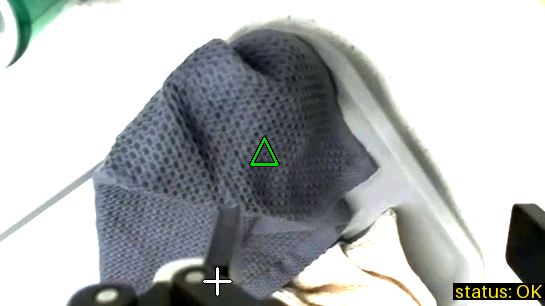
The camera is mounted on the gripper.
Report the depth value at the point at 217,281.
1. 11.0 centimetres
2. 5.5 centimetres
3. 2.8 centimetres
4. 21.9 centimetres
1
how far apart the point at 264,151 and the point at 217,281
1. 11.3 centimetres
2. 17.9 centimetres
2
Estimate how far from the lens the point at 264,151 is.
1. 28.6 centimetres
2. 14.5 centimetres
1
